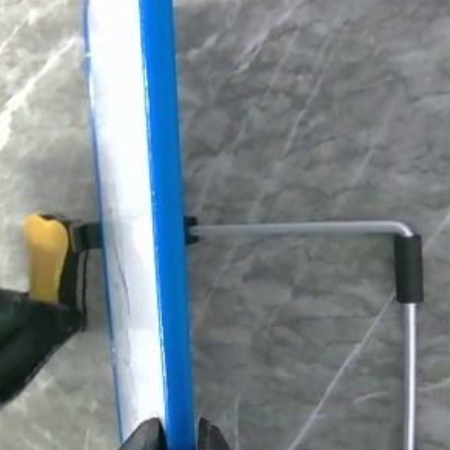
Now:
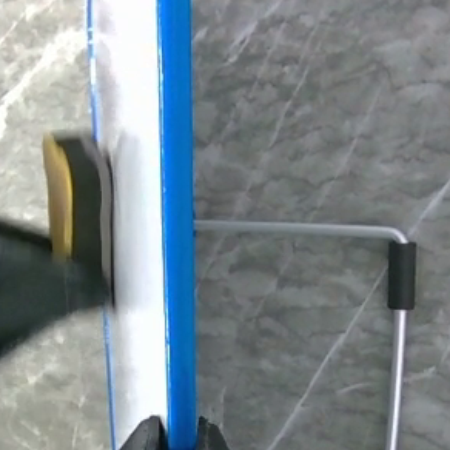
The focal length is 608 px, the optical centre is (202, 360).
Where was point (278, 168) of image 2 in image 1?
[291, 178]
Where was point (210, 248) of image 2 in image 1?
[222, 257]
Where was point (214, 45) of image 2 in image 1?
[225, 53]
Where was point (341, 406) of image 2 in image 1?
[357, 414]
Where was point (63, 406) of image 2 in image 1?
[75, 410]
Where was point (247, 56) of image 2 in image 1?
[258, 64]
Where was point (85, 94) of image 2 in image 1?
[91, 100]
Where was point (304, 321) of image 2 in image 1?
[319, 330]
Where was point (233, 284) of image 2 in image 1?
[246, 293]
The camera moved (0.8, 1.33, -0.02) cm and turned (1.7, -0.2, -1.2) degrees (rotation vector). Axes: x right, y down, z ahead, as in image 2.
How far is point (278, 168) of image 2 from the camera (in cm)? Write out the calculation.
Same point in image 1: (291, 178)
Lens distortion: small
Corrected for the turn = (291, 178) rotated by (-1.7, 0.2, 1.2) degrees = (296, 199)
Shift in y = 199 - 168 = 31 px
Pixels from centre = 199 - 360 = -161 px
Depth = (focal length · move down - pixels from centre · move ahead) / shift = (608 · 1.33 - (-161) · (-0.02)) / 31 = (808.64 - 3.22) / 31 = 805.42 / 31 = 26.0 cm
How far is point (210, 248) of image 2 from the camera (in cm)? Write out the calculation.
Same point in image 1: (222, 257)
Lens distortion: small
Corrected for the turn = (222, 257) rotated by (-1.7, 0.2, 1.2) degrees = (226, 276)
Shift in y = 276 - 248 = 28 px
Pixels from centre = 276 - 360 = -84 px
Depth = (focal length · move down - pixels from centre · move ahead) / shift = (608 · 1.33 - (-84) · (-0.02)) / 28 = (808.64 - 1.68) / 28 = 806.96 / 28 = 28.8 cm
